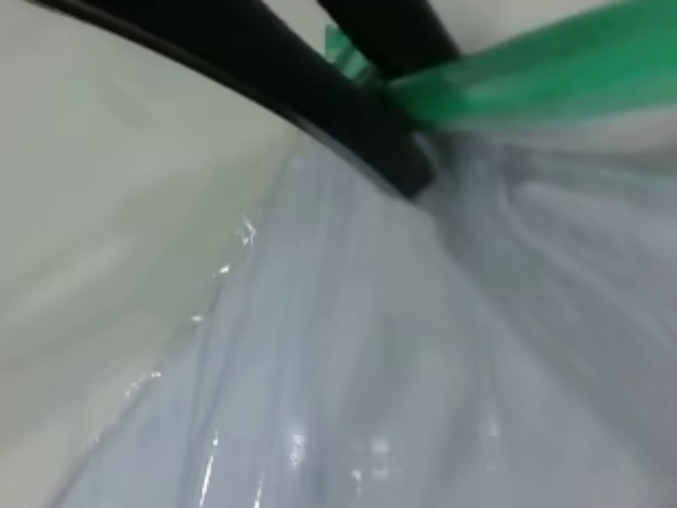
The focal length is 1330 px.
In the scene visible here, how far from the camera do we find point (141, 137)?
1.489 ft

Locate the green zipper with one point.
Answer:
(623,51)

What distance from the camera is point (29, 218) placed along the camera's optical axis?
0.47 m

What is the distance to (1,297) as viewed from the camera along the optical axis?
45.1 centimetres

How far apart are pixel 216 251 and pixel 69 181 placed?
3.55 inches

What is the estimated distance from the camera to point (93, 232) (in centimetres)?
44.1

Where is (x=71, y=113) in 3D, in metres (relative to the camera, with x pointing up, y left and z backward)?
(0.052, 0.098, -0.487)

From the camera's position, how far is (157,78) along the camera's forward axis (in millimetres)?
467

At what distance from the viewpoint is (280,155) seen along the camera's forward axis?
1.329 ft

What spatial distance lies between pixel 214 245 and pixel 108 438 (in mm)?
66

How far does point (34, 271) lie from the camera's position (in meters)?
0.45

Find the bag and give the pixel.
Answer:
(403, 458)

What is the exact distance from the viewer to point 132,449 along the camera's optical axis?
382 millimetres

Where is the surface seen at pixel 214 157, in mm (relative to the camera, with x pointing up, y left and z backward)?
(31, 40, -426)
